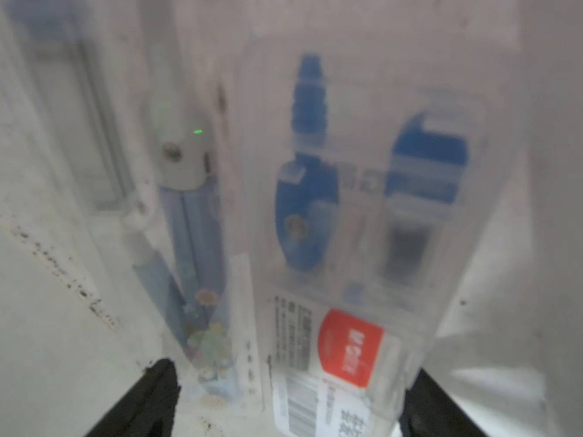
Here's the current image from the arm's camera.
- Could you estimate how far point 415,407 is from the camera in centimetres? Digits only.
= 8.3
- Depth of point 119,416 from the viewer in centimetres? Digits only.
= 6.9
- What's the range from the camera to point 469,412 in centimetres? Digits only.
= 13.7
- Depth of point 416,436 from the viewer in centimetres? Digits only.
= 8.4
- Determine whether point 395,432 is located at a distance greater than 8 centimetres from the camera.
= yes
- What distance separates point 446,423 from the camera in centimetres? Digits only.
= 7.0
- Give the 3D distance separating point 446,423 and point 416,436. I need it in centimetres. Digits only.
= 1.9
